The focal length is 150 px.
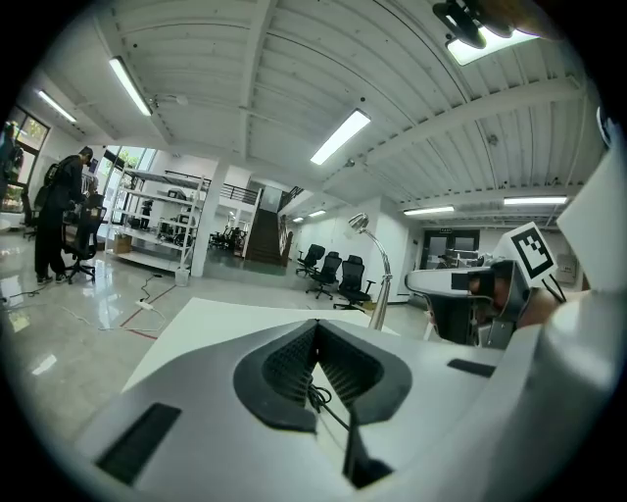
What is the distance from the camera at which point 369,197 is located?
3664 millimetres

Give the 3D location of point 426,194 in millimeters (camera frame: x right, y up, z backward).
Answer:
(2577, 1243, -2788)

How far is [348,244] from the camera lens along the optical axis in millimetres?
4104

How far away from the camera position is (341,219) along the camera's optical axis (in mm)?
4555

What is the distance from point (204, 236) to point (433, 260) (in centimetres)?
623.1

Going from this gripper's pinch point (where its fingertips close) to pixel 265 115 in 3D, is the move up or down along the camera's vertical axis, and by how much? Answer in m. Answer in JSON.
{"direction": "up", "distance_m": 2.028}

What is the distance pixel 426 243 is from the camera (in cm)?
424.0

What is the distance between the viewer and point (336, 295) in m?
3.681

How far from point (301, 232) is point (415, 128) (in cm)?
553.0

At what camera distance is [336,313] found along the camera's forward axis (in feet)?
2.210

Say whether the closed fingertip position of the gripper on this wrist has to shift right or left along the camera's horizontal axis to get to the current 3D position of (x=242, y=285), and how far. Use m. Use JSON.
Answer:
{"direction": "left", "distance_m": 1.525}

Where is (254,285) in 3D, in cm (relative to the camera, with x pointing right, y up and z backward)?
(-133.5, -82.8, -311.7)

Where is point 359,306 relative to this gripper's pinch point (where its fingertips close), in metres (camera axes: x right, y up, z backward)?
(1.043, -1.292, -3.125)

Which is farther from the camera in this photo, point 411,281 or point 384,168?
point 384,168

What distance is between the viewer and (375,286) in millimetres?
3472

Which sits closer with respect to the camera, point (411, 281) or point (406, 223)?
point (411, 281)

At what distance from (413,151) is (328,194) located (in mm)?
2255

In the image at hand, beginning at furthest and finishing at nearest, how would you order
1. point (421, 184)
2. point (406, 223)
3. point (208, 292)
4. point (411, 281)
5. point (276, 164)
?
point (406, 223) → point (276, 164) → point (421, 184) → point (208, 292) → point (411, 281)

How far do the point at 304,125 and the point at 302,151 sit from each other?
65.3 centimetres

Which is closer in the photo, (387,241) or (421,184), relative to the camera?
(421,184)

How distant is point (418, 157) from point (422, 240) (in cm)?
337.2

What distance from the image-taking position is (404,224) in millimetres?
3786

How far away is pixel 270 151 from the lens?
261.3 centimetres

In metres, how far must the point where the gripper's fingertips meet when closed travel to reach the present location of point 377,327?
0.348

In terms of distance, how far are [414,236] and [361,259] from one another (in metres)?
2.509

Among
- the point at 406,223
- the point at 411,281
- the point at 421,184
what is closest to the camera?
the point at 411,281

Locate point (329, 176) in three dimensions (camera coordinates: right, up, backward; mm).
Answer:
(366, 1679, -3234)
